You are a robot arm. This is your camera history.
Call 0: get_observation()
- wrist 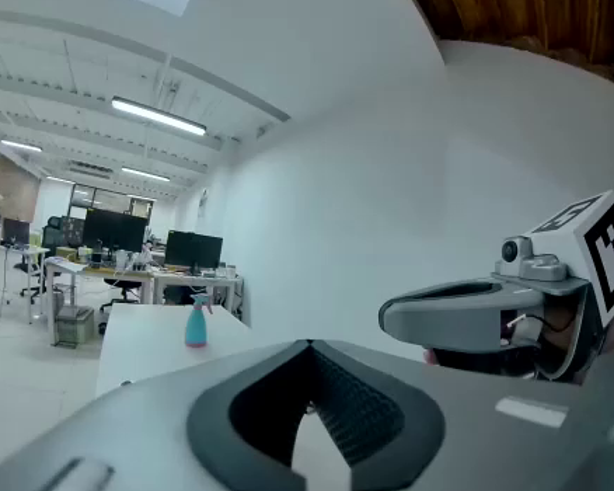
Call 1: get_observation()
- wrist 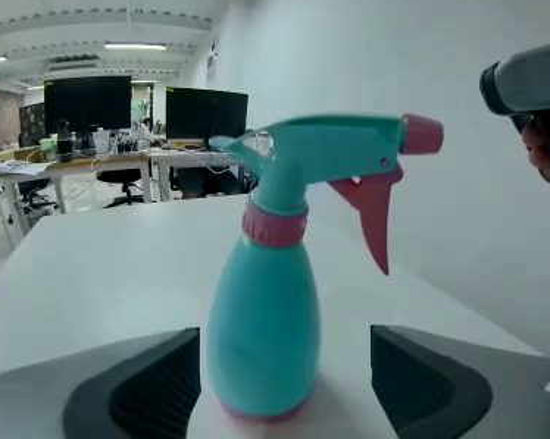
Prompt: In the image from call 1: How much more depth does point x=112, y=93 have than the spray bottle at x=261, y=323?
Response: 1.08 m

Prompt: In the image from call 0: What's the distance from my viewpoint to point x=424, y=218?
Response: 1.11 m

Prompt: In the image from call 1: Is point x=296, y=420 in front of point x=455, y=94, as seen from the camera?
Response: yes

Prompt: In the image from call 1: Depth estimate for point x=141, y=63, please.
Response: 4.18 m

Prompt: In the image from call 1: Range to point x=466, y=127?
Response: 0.67 m

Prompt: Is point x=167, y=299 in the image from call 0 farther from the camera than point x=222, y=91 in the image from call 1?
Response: yes

